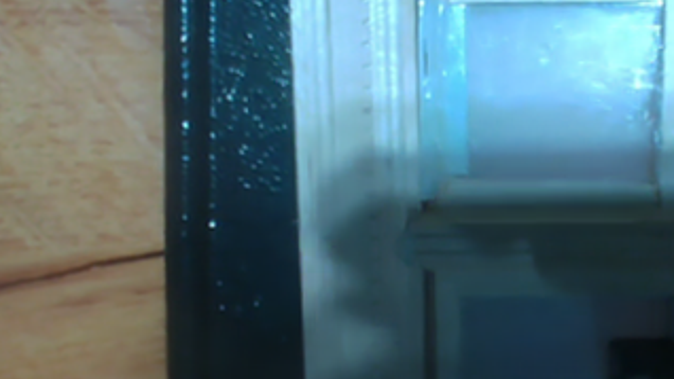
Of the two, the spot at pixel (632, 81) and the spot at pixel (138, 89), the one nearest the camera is the spot at pixel (632, 81).
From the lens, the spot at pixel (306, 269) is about 201 mm away.
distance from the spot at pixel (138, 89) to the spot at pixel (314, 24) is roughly 60 mm
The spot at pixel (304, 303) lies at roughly 202 mm from the camera.
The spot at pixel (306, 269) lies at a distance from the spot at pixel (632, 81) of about 80 mm.
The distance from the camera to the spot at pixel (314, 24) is 195 mm.
